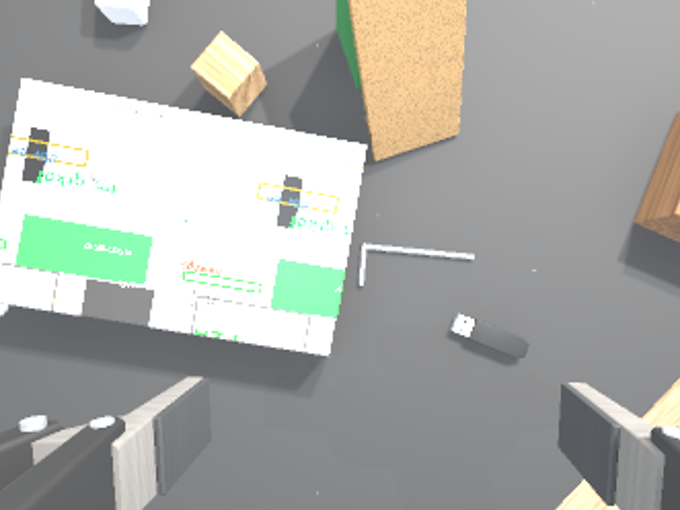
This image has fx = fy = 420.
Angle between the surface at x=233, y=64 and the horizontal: 0°
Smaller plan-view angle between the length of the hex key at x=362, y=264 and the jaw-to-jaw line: 5°
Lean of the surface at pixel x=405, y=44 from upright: 34°
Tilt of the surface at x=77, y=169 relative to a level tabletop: 0°
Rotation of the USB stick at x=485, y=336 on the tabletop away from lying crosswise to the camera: 22°
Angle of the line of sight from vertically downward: 4°
